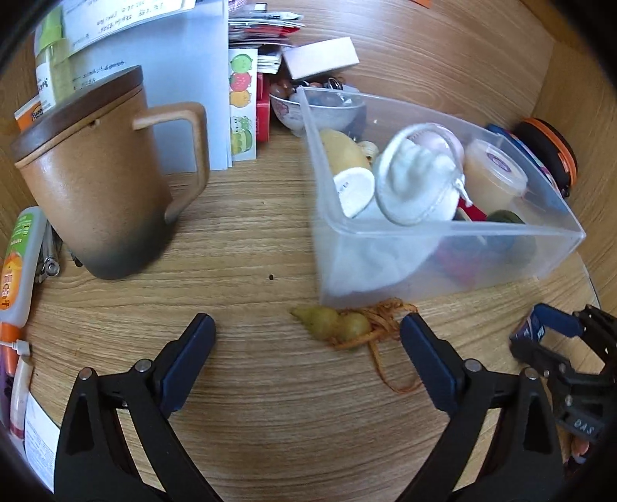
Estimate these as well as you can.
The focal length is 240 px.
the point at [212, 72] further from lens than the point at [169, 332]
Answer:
Yes.
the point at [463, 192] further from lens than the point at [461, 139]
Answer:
No.
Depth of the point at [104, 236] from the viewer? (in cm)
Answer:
9.2 centimetres, roughly.
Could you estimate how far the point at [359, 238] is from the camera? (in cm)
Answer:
Maybe 7.4 centimetres.
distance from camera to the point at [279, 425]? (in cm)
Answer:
The point at [279, 425] sits about 9.0 centimetres away.
